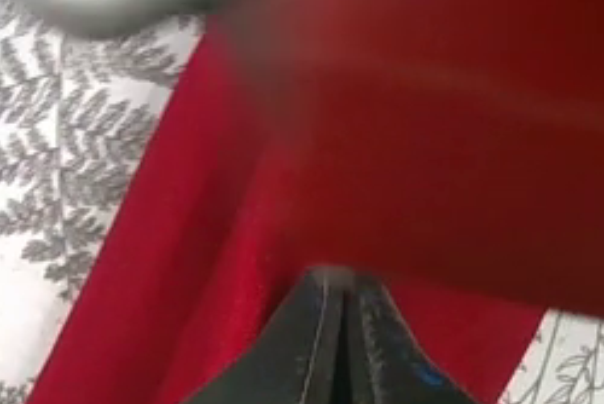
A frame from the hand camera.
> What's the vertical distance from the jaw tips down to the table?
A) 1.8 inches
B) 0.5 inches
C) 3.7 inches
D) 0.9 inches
A)
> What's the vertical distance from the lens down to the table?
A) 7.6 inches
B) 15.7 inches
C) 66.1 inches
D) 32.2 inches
A)
